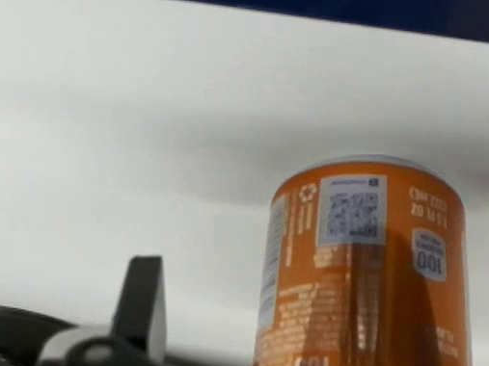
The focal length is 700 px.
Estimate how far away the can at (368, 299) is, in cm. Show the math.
Actual size ≈ 5.4 cm
Opposite edges: (259, 304), (465, 295)
Size in pixels = √((465 − 259)² + (304 − 295)²) = 206 px
Distance = focal length × actual size ÷ size in pixels = 700 × 5.4 ÷ 206 = 18.3 cm
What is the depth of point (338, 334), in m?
0.173
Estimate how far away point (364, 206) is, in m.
0.186
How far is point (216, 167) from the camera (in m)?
0.210
